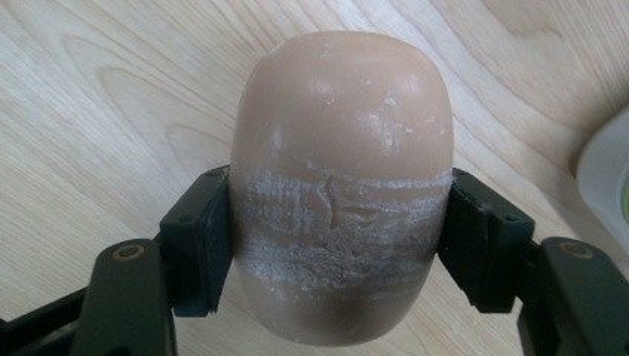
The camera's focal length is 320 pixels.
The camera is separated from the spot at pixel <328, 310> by 0.07 m.
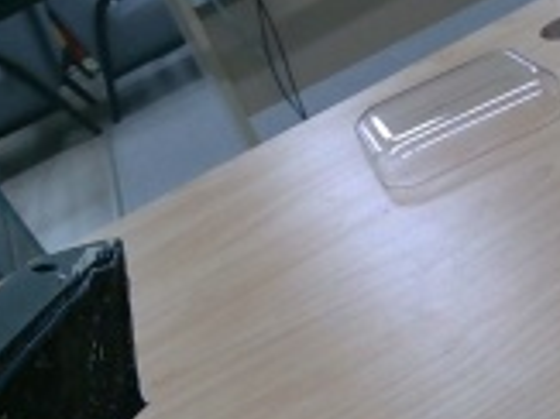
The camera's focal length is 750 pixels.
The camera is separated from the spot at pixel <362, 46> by 1.63 m.
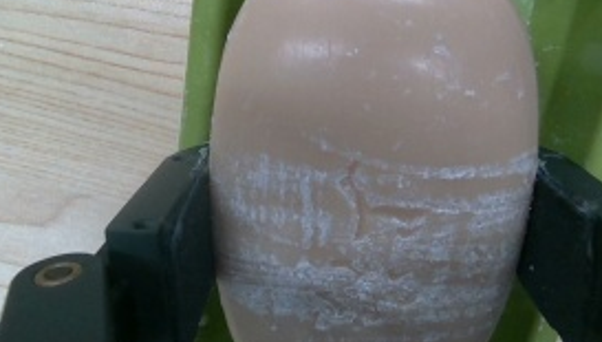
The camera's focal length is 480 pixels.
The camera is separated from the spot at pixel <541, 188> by 0.07 m.
